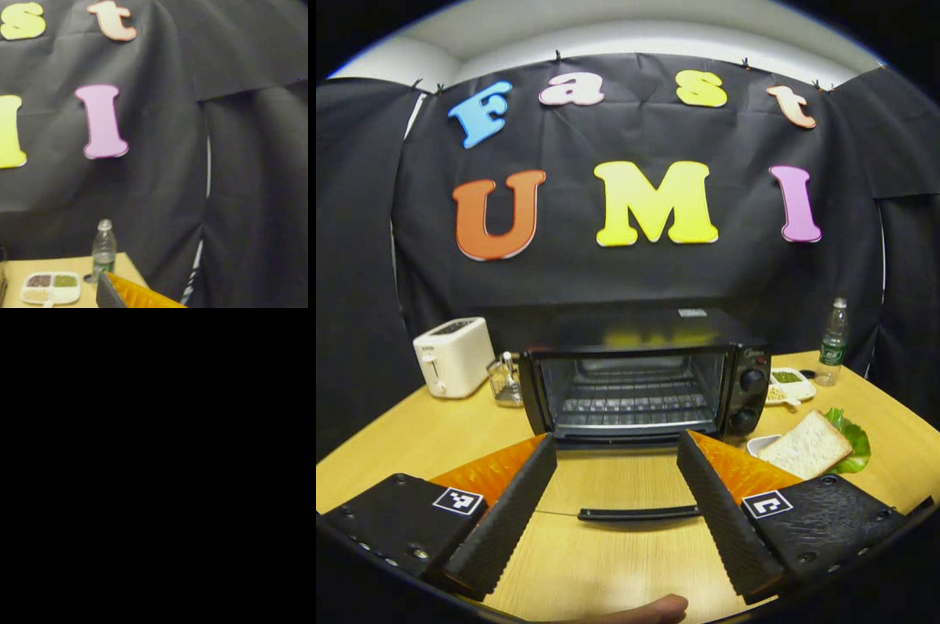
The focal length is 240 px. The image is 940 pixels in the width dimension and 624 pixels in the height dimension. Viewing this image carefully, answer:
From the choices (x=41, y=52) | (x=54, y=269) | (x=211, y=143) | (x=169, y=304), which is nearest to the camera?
(x=169, y=304)

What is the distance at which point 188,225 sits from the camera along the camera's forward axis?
100.0 centimetres

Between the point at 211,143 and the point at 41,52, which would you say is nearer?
the point at 41,52

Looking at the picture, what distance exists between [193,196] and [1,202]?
783mm

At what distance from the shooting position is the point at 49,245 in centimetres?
74.9

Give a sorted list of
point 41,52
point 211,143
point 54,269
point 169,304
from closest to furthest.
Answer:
1. point 169,304
2. point 54,269
3. point 41,52
4. point 211,143

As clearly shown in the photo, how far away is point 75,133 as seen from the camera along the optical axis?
0.81 m

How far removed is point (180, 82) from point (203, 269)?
3.020ft

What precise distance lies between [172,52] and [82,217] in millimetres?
907

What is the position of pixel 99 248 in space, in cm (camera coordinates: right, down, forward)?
(-12.1, 26.7, 53.2)

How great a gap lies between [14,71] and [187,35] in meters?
0.79

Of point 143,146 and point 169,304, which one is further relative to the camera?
point 143,146

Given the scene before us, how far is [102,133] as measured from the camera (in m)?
0.85

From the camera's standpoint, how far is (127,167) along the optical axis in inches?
35.16

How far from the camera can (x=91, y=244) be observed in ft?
2.70

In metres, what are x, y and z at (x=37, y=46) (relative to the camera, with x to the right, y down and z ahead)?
(-0.397, -0.508, 0.770)

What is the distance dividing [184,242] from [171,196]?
0.26 metres

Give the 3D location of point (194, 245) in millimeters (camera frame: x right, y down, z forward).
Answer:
(226, 450, 1019)

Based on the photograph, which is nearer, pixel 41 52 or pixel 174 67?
pixel 41 52

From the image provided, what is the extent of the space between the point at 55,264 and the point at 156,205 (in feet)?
1.54

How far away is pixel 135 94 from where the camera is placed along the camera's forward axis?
0.91m

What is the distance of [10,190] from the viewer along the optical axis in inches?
27.48

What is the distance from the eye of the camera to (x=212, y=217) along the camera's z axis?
0.97 metres
